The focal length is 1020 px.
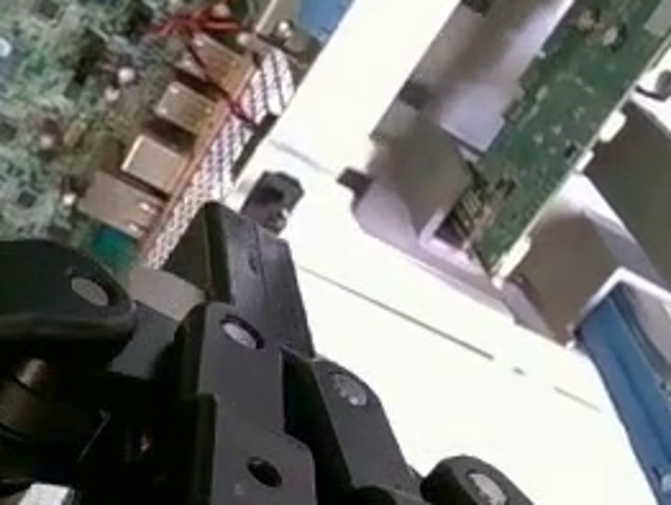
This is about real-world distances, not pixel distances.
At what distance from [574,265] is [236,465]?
320 millimetres

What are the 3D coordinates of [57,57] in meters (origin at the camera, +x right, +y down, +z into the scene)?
(-0.093, -0.065, 0.332)

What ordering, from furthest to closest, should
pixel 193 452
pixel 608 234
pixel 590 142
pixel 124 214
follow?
pixel 608 234 > pixel 124 214 > pixel 590 142 > pixel 193 452

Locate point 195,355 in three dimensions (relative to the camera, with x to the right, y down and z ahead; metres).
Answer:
(-0.015, 0.011, 0.108)

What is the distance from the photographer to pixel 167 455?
0.10 metres

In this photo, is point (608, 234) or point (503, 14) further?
point (608, 234)

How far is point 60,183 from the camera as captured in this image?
353mm

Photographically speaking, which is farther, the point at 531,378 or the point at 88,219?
the point at 531,378

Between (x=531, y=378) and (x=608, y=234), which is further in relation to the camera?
(x=531, y=378)

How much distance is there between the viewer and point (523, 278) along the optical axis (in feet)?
1.36

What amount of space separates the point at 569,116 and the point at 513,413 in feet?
0.59

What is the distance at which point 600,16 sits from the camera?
13.00 inches

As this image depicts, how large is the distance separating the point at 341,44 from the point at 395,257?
229mm

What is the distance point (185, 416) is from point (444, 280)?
0.33 meters

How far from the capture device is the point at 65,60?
33.2 cm

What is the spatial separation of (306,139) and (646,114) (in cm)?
21.5

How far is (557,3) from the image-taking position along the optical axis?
0.36m

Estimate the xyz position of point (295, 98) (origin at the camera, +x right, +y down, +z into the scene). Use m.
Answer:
(-0.008, -0.029, 0.193)

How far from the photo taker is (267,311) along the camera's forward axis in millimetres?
132

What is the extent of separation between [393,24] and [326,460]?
101 millimetres

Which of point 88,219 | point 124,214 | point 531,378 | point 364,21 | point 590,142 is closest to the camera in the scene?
point 364,21

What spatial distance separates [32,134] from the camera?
1.126ft

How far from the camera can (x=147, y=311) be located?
0.12 m
